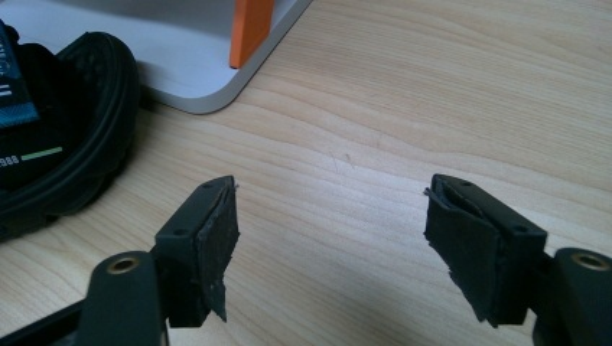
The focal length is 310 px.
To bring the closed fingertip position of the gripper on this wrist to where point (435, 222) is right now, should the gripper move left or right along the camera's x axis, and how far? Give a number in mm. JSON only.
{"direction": "right", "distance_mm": 29}

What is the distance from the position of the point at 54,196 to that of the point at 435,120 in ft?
0.630

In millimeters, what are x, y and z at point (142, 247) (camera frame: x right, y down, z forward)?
(-76, 35, 146)

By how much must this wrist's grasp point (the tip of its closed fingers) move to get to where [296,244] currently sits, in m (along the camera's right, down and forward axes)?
(-0.013, 0.026, 0.029)

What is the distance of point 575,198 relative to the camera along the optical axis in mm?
142

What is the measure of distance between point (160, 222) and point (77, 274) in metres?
0.041

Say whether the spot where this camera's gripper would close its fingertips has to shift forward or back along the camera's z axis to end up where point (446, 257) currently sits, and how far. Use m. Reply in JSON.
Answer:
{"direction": "back", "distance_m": 0.025}

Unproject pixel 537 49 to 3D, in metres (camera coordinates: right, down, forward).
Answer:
(0.144, -0.076, 0.193)

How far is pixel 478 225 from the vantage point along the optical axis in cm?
7.3

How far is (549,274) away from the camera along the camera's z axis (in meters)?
0.063

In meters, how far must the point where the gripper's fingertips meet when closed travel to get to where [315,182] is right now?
0.045

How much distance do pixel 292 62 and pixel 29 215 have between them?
161 mm

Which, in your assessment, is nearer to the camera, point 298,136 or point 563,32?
point 298,136

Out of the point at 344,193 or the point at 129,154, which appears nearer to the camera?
the point at 344,193

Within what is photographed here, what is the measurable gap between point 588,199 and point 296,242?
0.440 feet

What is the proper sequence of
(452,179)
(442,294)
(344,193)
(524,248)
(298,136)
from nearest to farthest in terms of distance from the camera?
1. (524,248)
2. (452,179)
3. (442,294)
4. (344,193)
5. (298,136)

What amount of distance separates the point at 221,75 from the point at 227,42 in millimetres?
32

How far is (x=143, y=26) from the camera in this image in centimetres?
21.8

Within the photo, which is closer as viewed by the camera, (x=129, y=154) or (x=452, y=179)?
(x=452, y=179)

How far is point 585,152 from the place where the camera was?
0.505 feet

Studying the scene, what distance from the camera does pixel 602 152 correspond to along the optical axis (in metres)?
0.153

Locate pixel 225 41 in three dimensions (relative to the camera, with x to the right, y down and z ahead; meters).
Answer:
(-0.051, -0.084, 0.200)

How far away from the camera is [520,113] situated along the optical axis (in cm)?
16.9

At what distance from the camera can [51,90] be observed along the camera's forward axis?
141 mm

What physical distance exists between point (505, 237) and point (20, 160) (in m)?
0.175

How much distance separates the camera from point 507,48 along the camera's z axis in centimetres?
19.6

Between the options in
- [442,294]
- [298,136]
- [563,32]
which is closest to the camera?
[442,294]
